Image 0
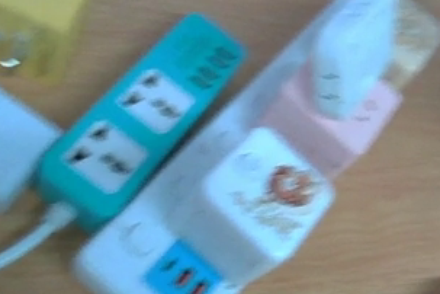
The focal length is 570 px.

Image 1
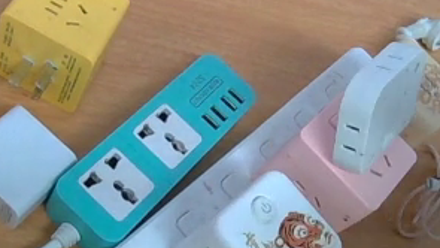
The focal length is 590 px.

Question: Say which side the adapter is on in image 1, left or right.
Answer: Left.

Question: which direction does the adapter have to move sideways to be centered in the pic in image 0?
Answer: Right.

